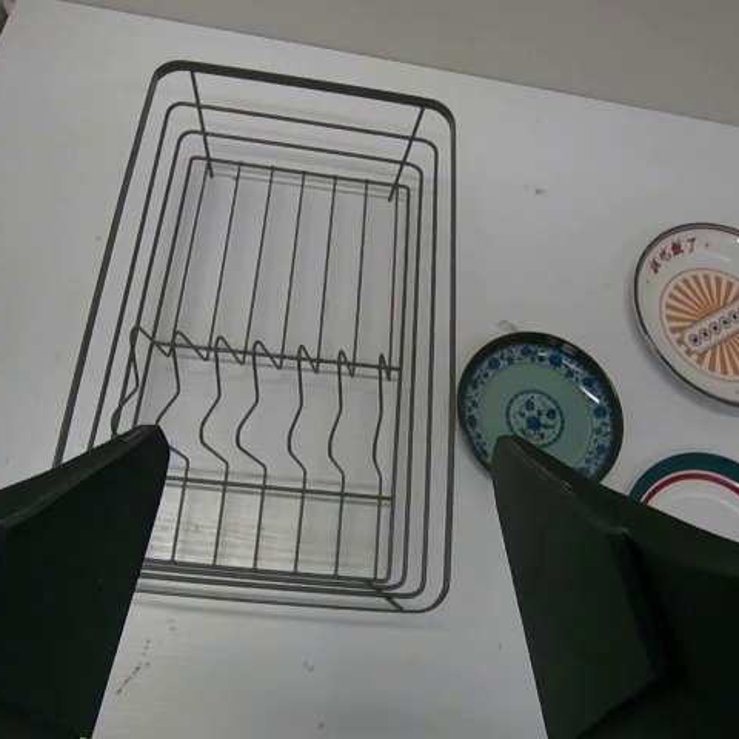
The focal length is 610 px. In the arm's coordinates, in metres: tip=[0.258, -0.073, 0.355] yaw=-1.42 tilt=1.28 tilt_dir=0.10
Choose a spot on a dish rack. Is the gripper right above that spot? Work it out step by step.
Dish rack: at (270, 319)
Where the gripper would land: (276, 565)
Error right in the picture ≈ -0.016 m
Error up in the picture ≈ 0.209 m
Picture right, in the arm's axes = (cos(yaw), sin(yaw)) = (cos(-1.42), sin(-1.42)) = (0.150, -0.989)
Picture up, in the arm's axes = (-sin(yaw), cos(yaw)) = (0.989, 0.150)
Move = error right × picture right + error up × picture up = -0.016 × (0.150, -0.989) + 0.209 × (0.989, 0.150) = (0.204, 0.047) m
Target = tip + move = (0.258, -0.073) + (0.204, 0.047) = (0.462, -0.026) m
Length of the move = √(0.204² + 0.047²) = 0.209 m
Lined up (within 0.02 m)? 0.209 ≥ 0.02, so no
